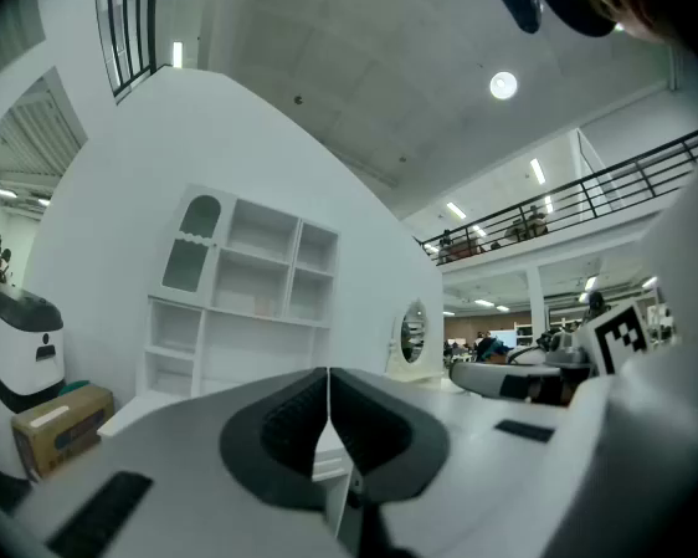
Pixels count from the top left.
[request] Say the depth of the surface at x=403, y=200. Use feet. Return JSON.
[reply] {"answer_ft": 18.5}
[request] What's the depth to the surface at x=240, y=369? Use feet. Return JSON.
[reply] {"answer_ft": 3.2}
[request] From where this photo was taken, how far away is the surface at x=180, y=208? Use feet. Return JSON.
[reply] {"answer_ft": 2.3}
[request] Report the point-to-point distance between the surface at x=283, y=242 and the surface at x=403, y=200. Use feet. Return JSON.
[reply] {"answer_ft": 17.6}
[request] please estimate depth for the surface at x=307, y=296
Use feet. Return JSON.
[reply] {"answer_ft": 4.3}
[request] Work out how far the surface at x=340, y=131 is from the camera's viewpoint. Use feet. Return JSON.
[reply] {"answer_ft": 12.9}
